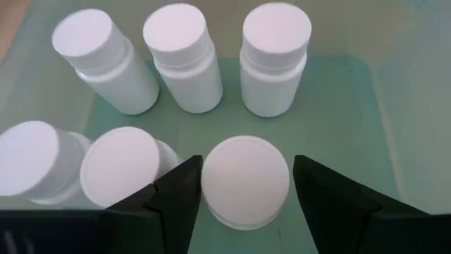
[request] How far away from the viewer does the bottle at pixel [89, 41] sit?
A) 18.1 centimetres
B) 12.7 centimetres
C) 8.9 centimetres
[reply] B) 12.7 centimetres
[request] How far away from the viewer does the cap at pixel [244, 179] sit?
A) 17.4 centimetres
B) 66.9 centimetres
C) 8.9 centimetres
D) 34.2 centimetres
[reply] C) 8.9 centimetres
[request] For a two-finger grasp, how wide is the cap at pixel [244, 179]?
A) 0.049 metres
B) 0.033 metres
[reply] B) 0.033 metres
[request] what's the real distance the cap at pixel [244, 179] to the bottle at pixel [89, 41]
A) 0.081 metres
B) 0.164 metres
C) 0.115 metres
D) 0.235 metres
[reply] C) 0.115 metres
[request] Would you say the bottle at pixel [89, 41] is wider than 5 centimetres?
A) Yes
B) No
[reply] B) No
